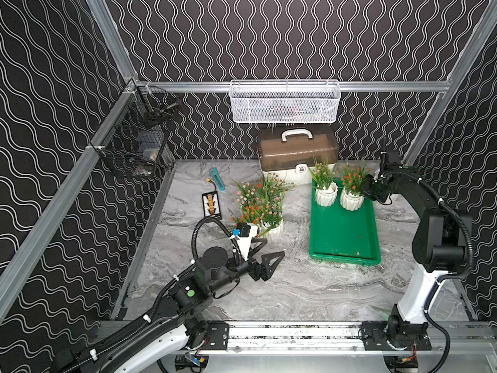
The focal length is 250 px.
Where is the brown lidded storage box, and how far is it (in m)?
(290, 151), 0.968 m
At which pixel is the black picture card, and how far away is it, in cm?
(212, 212), 102.2 cm
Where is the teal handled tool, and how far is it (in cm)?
(221, 183), 112.9 cm
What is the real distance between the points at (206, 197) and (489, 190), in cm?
100.8
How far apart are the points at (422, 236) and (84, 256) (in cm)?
88.4
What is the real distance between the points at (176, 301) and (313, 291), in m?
0.47
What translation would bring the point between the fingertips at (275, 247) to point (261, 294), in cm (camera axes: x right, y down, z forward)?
-4.7, 18.8, 12.0
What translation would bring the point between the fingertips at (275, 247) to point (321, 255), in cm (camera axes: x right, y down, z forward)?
16.1, 6.3, 14.9
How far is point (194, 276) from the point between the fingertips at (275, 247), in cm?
22.9
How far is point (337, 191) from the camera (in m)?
1.02
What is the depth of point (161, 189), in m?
1.18
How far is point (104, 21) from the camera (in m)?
0.77
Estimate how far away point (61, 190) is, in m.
0.62
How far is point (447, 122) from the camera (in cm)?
99.2
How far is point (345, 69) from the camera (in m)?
0.93
